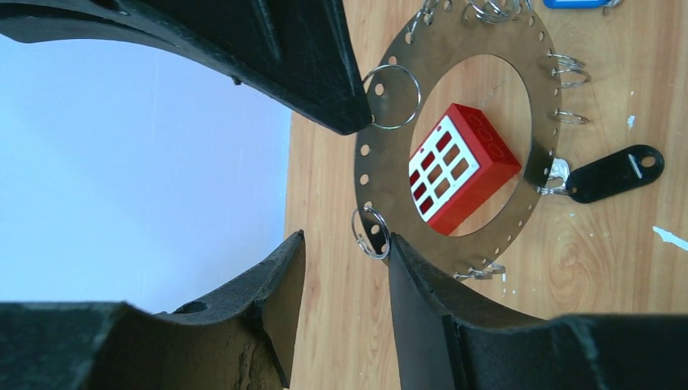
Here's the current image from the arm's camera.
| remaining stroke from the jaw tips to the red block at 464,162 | 10 centimeters |
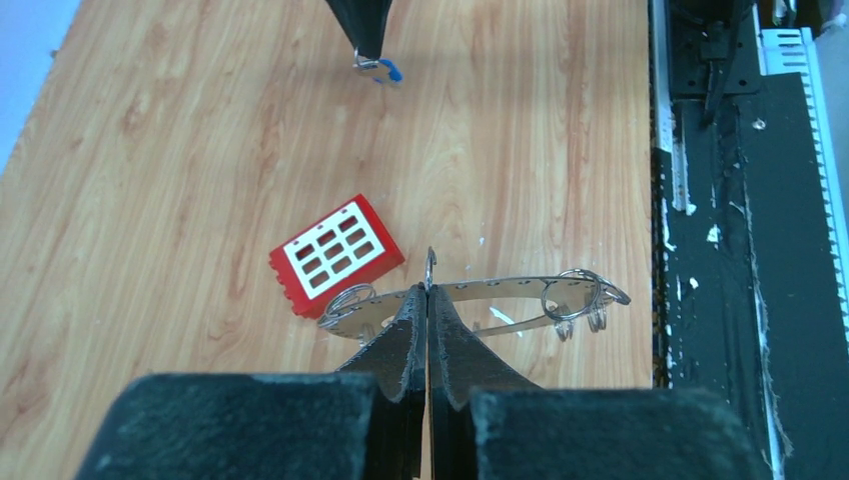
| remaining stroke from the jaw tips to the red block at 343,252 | 14 centimeters |
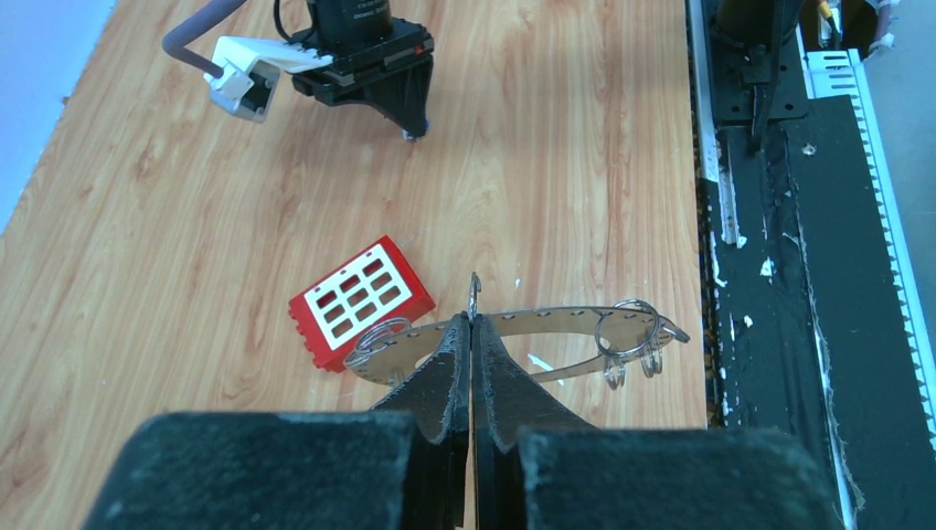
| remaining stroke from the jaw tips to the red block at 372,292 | 14 centimeters |
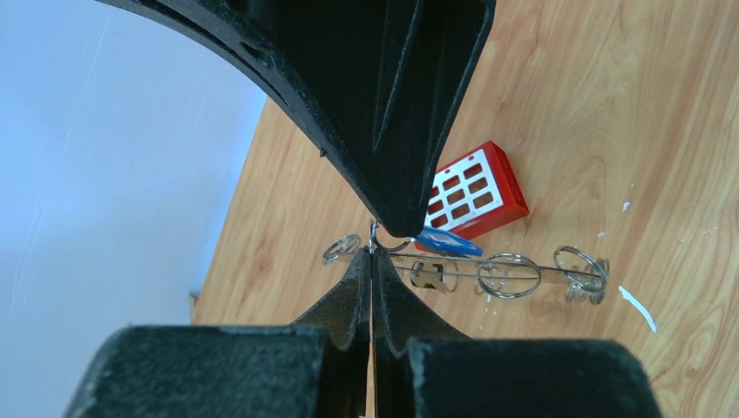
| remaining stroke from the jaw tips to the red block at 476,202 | 12 centimeters |
